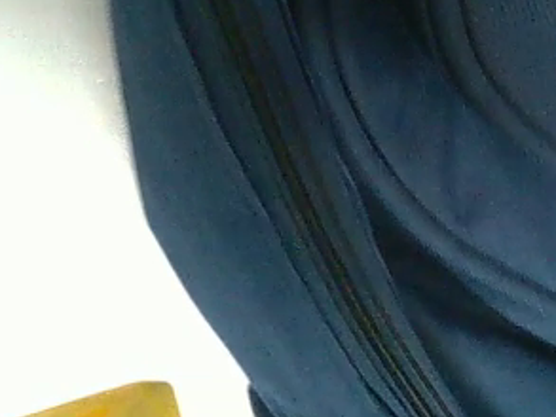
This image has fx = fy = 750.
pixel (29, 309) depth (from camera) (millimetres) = 162
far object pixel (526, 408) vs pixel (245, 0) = pixel (526, 408)
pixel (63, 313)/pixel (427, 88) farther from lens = pixel (63, 313)
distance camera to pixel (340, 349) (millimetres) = 139
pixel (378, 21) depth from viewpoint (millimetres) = 125
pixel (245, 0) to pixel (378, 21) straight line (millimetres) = 25
